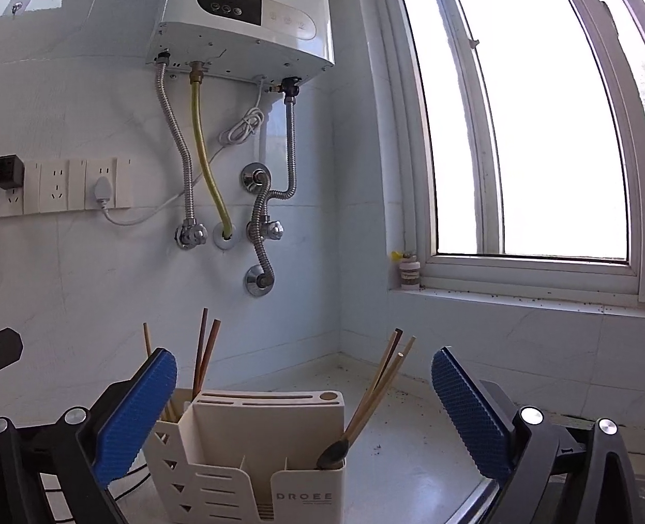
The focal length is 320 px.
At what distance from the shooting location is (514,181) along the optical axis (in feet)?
1.80

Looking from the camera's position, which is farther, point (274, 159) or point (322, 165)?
point (322, 165)

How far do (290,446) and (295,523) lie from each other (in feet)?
0.32

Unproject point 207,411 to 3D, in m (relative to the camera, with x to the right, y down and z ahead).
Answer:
(-0.117, 0.155, 0.288)

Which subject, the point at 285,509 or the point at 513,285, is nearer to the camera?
the point at 285,509

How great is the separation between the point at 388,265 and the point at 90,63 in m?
0.73

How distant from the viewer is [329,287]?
761 mm

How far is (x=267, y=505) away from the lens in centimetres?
26.1

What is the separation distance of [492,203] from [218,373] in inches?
25.76

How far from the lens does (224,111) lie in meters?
0.56

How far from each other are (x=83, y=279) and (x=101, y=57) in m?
0.41

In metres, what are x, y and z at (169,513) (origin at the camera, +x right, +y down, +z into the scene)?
(-0.175, 0.301, 0.255)

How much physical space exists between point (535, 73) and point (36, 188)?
94.9 cm

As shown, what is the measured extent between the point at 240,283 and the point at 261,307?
71 millimetres

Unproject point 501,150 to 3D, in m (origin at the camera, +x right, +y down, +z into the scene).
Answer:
(0.377, -0.231, 0.560)

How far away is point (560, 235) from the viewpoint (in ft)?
1.60

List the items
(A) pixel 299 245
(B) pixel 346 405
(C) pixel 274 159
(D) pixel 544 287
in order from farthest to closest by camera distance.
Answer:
(A) pixel 299 245, (C) pixel 274 159, (B) pixel 346 405, (D) pixel 544 287

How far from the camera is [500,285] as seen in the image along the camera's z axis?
531 millimetres

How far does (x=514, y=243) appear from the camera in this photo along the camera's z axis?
0.57 metres

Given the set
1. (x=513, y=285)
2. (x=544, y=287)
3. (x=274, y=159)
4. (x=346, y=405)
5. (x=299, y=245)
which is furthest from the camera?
(x=299, y=245)

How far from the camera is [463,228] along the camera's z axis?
63.0 cm

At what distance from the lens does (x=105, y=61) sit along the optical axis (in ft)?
1.30
